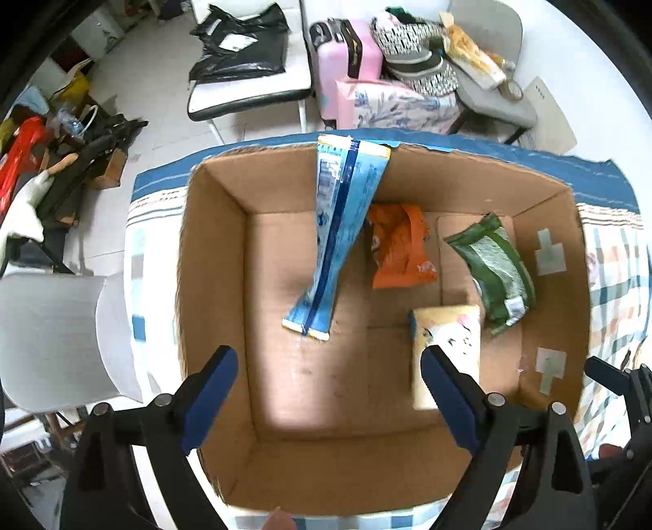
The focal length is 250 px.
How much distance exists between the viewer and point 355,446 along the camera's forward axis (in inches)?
8.07

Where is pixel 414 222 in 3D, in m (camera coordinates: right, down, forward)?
(0.071, -0.045, 0.194)

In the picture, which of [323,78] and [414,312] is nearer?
[414,312]

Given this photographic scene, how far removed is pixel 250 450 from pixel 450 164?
0.302 m

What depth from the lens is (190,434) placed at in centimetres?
6.1

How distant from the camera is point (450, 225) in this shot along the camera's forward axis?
24.4 centimetres

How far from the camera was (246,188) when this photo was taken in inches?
7.36

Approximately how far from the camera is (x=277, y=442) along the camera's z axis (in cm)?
21.3

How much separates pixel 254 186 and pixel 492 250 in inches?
8.77

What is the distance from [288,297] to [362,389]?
11.7cm

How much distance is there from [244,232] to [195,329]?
120mm

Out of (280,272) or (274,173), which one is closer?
(274,173)

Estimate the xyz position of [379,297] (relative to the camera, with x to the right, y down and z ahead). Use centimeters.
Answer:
(5.0, 2.0, 23.9)

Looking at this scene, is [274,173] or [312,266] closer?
[274,173]

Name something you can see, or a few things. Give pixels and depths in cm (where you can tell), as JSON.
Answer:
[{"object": "green packet", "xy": [495, 265], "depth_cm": 19.8}, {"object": "cream tissue pack", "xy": [448, 343], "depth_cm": 19.0}, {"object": "open cardboard box", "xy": [212, 261], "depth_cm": 17.2}, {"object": "white chair", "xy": [53, 338]}, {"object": "pink suitcase", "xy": [346, 53]}, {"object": "orange packet", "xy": [401, 249], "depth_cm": 19.0}]

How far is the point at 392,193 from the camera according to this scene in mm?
206

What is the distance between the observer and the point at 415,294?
0.240m

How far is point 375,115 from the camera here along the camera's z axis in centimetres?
78.3
